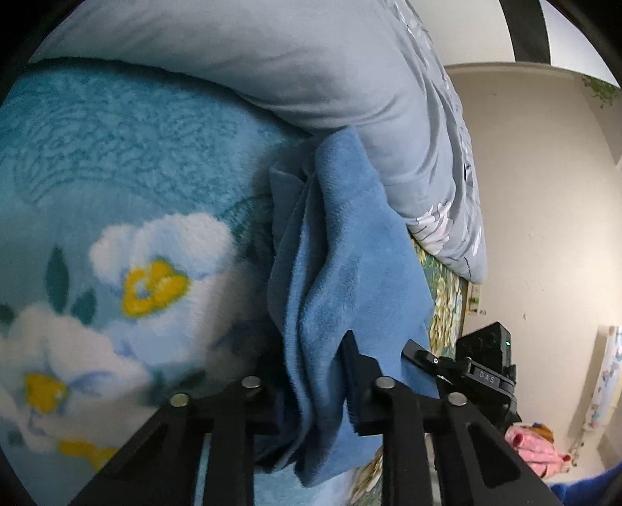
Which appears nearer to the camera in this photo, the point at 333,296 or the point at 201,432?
the point at 201,432

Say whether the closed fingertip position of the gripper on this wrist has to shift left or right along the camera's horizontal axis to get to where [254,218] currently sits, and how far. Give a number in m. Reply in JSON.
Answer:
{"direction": "left", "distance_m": 0.028}

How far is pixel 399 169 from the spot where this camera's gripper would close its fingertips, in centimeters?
13.9

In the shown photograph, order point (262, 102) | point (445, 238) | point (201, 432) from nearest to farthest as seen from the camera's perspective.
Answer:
1. point (201, 432)
2. point (262, 102)
3. point (445, 238)

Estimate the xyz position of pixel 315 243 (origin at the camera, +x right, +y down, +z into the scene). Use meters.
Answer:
(0.001, -0.011, 0.100)

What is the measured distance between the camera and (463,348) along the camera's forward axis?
0.788ft

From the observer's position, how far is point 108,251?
64 millimetres

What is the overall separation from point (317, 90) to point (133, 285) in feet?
0.378

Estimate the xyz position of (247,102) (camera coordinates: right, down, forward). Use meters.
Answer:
(-0.034, -0.087, 0.098)

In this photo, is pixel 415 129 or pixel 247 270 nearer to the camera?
pixel 247 270

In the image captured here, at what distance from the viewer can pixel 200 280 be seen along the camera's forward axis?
0.095 m

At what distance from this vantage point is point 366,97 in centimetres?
10.3

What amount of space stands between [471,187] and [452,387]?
380 millimetres

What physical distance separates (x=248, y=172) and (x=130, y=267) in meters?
0.069

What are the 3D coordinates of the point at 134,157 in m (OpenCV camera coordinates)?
(-0.068, -0.043, 0.065)

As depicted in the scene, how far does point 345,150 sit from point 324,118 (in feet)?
0.092

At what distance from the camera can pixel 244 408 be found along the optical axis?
2.59 inches

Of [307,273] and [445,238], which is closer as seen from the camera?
[307,273]

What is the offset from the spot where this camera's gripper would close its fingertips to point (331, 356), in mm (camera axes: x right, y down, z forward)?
(8, 1, -35)

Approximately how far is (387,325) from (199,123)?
0.146 meters

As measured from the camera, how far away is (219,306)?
0.336ft

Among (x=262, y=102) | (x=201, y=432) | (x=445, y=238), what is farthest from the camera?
(x=445, y=238)

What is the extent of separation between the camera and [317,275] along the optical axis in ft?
0.323

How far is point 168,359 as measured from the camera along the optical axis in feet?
0.275

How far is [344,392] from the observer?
0.306ft

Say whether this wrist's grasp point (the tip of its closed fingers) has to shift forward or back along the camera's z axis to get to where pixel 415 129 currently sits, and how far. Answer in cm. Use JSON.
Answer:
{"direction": "forward", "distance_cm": 3.1}

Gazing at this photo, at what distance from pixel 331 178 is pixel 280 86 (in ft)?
0.165
